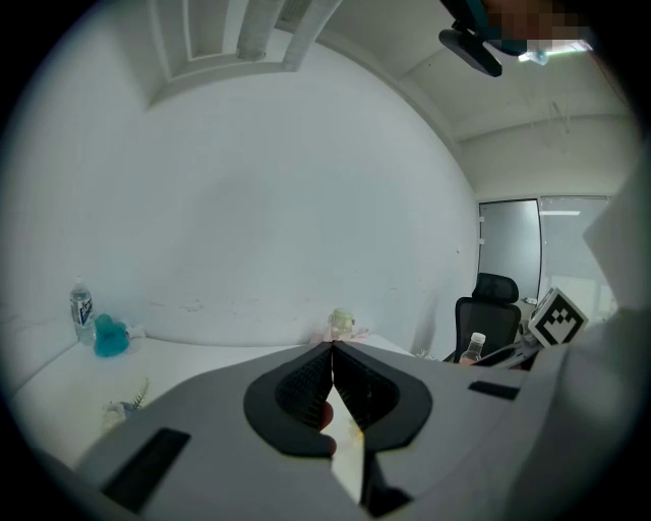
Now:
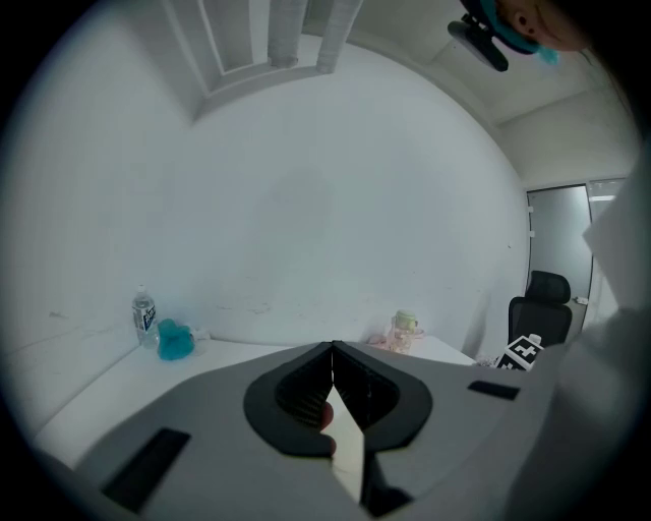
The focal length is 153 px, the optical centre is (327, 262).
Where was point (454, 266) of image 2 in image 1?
[398, 267]
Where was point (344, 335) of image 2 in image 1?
[282, 334]
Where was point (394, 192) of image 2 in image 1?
[337, 192]
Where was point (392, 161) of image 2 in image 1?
[339, 161]
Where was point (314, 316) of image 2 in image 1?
[249, 315]
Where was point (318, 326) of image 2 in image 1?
[254, 325]
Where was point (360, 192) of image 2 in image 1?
[302, 190]
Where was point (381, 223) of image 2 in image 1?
[322, 221]
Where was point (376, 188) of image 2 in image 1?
[320, 187]
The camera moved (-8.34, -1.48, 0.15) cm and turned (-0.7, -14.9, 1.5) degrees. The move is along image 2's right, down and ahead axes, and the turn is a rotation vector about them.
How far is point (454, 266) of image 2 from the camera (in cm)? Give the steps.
Match in image 1: (398, 267)
Lens distortion: too large to triangulate
Depth ≈ 68.1 cm
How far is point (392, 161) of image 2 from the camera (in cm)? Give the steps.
Match in image 1: (339, 161)
Lens distortion: too large to triangulate
Depth ≈ 55.5 cm
